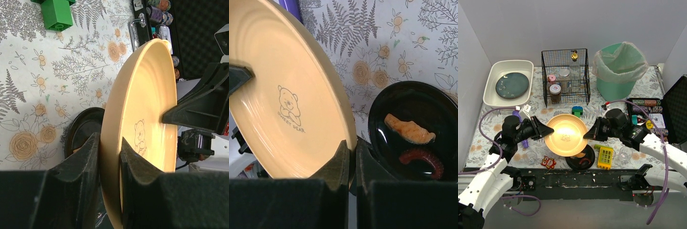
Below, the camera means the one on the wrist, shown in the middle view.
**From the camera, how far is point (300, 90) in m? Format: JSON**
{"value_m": 0.166}

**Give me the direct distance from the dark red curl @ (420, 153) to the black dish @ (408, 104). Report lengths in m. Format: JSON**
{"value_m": 0.067}

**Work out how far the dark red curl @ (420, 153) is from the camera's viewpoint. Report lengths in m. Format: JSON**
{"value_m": 0.249}

